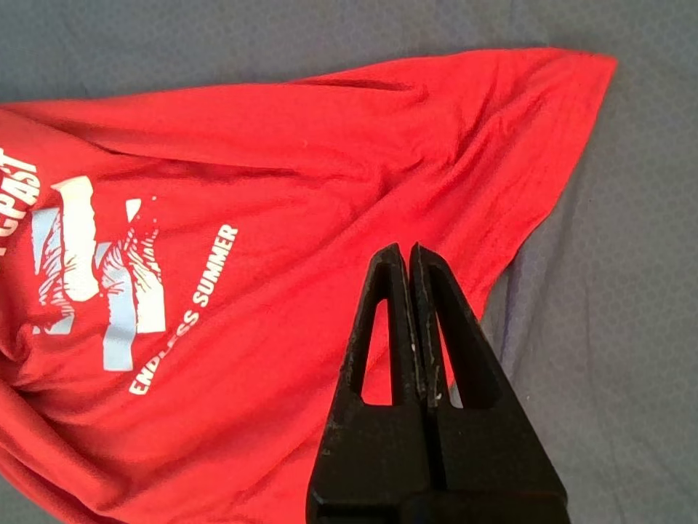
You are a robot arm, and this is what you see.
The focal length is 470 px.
Seen from the camera, the spot at (x=297, y=272) lies further off than the spot at (x=479, y=429) by about 23 cm.
A straight line from the spot at (x=195, y=338) to the shirt located at (x=263, y=219) would be 9 cm long.
The distance separating the spot at (x=479, y=429) and the spot at (x=635, y=138) is roughly 29 cm.
The shirt located at (x=263, y=219) has a depth from the camera of 31 cm.
